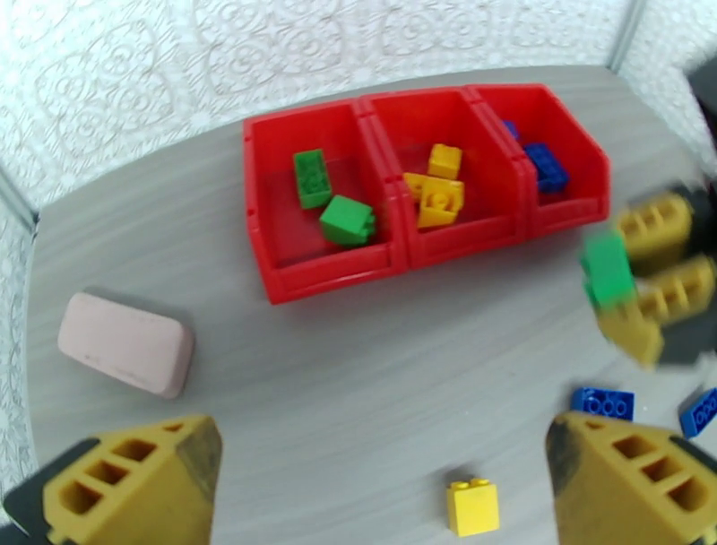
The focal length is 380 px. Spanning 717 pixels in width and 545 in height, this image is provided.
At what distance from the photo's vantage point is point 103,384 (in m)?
0.28

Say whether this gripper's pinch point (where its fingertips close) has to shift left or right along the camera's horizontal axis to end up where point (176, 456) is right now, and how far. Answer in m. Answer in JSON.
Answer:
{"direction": "left", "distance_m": 0.049}

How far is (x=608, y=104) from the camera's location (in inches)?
20.69

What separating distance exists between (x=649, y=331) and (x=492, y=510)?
0.587 ft

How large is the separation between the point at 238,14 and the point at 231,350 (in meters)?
0.38

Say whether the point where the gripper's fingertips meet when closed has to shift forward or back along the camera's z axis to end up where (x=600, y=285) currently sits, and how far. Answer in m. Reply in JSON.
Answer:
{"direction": "forward", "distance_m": 0.053}

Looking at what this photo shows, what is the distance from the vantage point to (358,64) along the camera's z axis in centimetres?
48.5

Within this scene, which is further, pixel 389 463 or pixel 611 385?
pixel 611 385

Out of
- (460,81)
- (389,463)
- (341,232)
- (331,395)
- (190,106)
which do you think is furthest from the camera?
(460,81)

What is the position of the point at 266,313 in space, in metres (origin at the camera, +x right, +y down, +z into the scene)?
(-0.097, 0.046, 0.324)

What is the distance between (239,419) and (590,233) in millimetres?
408

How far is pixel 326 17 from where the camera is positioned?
0.40m

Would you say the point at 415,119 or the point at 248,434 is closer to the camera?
the point at 248,434

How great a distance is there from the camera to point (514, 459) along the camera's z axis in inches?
10.31

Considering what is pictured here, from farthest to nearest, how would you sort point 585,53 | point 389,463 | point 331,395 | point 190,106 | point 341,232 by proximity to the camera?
point 585,53 > point 190,106 > point 341,232 > point 331,395 > point 389,463

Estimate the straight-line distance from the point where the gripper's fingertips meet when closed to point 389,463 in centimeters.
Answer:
20.4

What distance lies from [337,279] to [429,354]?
0.10m

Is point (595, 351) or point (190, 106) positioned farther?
point (190, 106)

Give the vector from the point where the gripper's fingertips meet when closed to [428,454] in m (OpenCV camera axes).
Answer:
(0.041, 0.104, 0.176)

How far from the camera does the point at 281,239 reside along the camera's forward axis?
1.179 ft

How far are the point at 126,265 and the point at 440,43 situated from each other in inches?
20.84

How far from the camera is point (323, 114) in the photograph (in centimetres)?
35.5

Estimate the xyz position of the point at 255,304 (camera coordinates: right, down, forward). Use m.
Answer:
(-0.108, 0.038, 0.328)

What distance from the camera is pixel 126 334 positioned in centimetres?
27.5

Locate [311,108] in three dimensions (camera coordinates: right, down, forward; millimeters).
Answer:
(-63, -152, 347)

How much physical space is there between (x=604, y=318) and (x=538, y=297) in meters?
0.20

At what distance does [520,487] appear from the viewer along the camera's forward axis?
0.817 feet
